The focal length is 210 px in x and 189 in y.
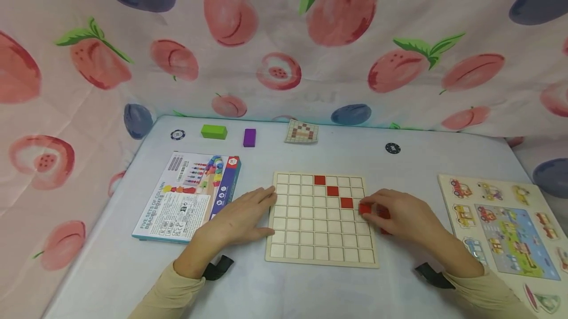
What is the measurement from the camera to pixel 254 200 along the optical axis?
0.420 meters

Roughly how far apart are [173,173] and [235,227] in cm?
23.7

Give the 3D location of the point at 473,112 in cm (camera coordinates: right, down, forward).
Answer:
(47.4, -13.3, 52.9)

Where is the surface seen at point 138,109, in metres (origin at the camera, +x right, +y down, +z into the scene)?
(-0.380, -0.149, 0.560)

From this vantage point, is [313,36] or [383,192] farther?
[383,192]

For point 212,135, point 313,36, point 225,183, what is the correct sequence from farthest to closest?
point 212,135
point 225,183
point 313,36

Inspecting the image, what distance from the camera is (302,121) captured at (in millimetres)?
613

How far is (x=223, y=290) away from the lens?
0.392 meters

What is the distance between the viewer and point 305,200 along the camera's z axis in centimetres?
49.0

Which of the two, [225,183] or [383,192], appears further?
[225,183]

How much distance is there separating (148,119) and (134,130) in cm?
6.6

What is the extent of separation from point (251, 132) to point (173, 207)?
28.3 cm

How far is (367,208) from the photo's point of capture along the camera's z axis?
463mm

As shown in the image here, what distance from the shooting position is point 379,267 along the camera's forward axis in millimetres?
410

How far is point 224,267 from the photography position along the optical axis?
0.383 m

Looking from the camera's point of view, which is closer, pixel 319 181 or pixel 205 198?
pixel 205 198

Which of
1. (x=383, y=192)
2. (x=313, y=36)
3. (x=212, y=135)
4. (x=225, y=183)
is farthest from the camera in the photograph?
(x=212, y=135)

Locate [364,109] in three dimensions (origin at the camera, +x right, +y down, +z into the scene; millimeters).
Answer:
(207, -144, 542)

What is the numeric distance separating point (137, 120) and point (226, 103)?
0.236m

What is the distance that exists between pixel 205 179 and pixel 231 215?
0.155 metres

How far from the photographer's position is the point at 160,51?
0.437 m

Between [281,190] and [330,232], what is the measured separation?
14.6 centimetres

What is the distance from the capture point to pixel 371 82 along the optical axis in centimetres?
45.4
